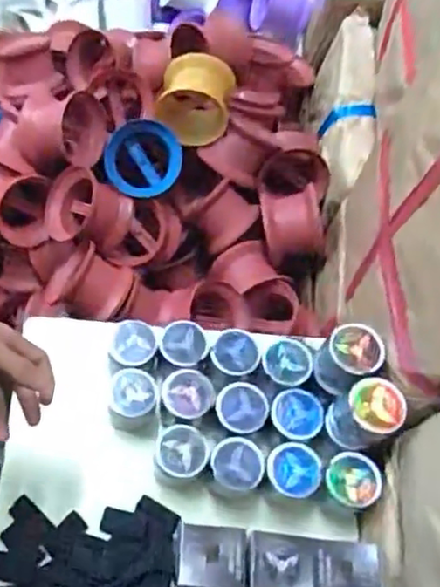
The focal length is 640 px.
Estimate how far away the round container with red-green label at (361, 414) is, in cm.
65.8
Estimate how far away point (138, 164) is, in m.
0.903
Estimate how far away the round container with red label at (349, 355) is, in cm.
67.9
